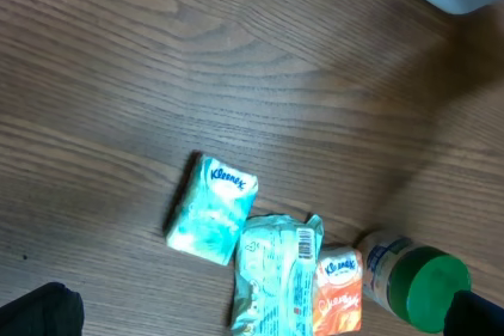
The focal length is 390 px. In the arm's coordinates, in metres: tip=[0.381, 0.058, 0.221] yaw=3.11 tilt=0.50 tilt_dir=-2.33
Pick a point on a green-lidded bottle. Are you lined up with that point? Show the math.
Green-lidded bottle: at (416, 276)
Where the gripper would land: (159, 185)
Error right in the image ≈ 0.185 m
Error up in the image ≈ -0.067 m
Image right, in the arm's axes = (cos(yaw), sin(yaw)) = (cos(3.11), sin(3.11)) = (-1.000, 0.032)
Image up, in the arm's axes = (-sin(yaw), cos(yaw)) = (-0.032, -1.000)
Move = error right · image right + error up · image up = 0.185 · (-1.000, 0.032) + (-0.067) · (-0.032, -1.000) = (-0.183, 0.073) m
New position = tip + move = (0.381, 0.058) + (-0.183, 0.073) = (0.198, 0.131) m
Length of the move = √((-0.183)² + 0.073²) = 0.197 m
Lined up (within 0.02 m)? 0.197 ≥ 0.02, so no
